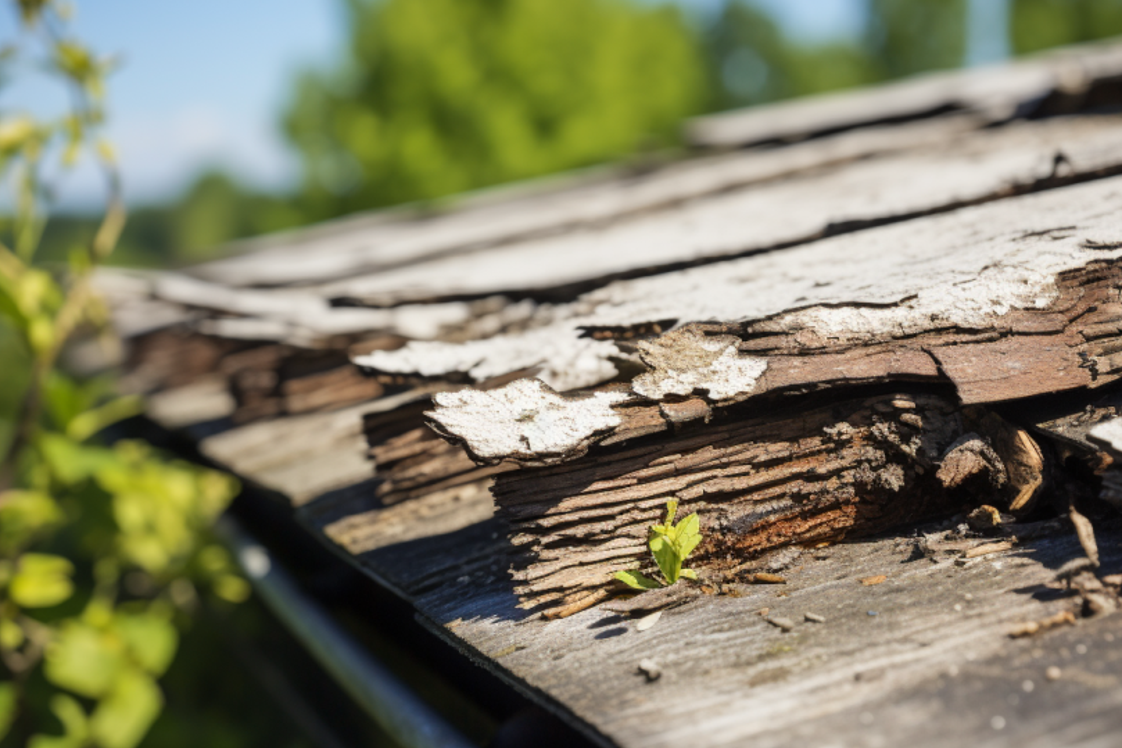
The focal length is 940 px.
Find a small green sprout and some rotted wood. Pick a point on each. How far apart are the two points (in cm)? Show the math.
Small green sprout: at (667, 551), depth ≈ 35.2 cm
Rotted wood: at (762, 487), depth ≈ 37.5 cm
Offset in the image plane ≈ 4.3 cm
Depth offset = 37.5 − 35.2 = 2.3 cm
Total distance = √(offset in the image plane² + depth offset²) = √(4.3² + 2.3²) = 4.9 cm
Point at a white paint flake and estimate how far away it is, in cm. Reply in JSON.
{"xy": [523, 421], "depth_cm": 35.1}
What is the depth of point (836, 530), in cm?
38.5
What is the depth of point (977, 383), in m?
0.36
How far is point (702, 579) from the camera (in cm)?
36.6
